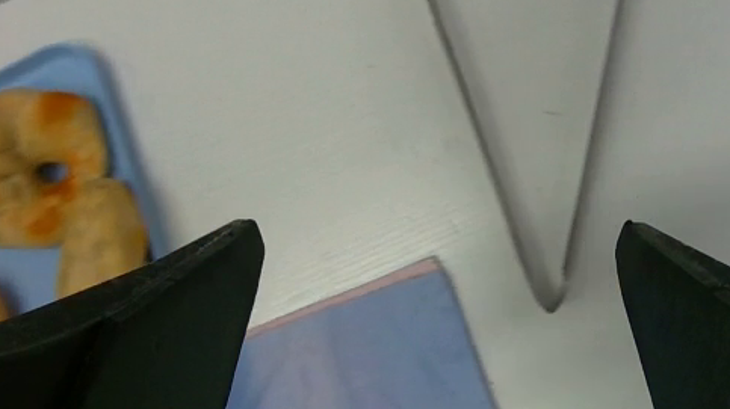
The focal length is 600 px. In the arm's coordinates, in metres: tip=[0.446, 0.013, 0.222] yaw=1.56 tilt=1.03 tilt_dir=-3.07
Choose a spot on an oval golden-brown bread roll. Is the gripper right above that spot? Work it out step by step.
Oval golden-brown bread roll: at (105, 239)
Going straight down, the gripper lands at: (490, 244)
Offset right in the image ≈ -0.228 m
Offset up in the image ≈ 0.003 m
Image right, in the arm's axes = (cos(yaw), sin(yaw)) = (cos(1.56), sin(1.56)) = (0.011, 1.000)
Image up, in the arm's axes = (-sin(yaw), cos(yaw)) = (-1.000, 0.011)
Move = offset right × image right + offset up × image up = -0.228 × (0.011, 1.000) + 0.003 × (-1.000, 0.011) = (-0.006, -0.228) m
Target = tip + move = (0.446, 0.013) + (-0.006, -0.228) = (0.440, -0.215) m
Distance to move = √((-0.006)² + (-0.228)²) = 0.228 m
Lined up (within 0.02 m)? 0.228 ≥ 0.02, so no
